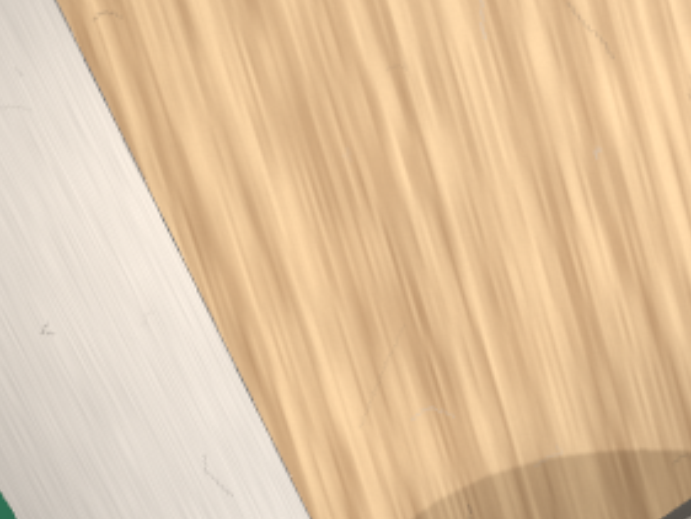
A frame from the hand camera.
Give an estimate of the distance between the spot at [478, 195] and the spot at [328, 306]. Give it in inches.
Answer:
approx. 1.5 inches
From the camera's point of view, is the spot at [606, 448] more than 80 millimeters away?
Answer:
yes
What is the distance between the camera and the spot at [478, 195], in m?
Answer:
approx. 0.163 meters
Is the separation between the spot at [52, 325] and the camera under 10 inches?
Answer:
yes
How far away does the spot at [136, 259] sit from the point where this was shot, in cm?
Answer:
approx. 16.4 centimeters
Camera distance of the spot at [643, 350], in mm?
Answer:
approx. 171 millimeters
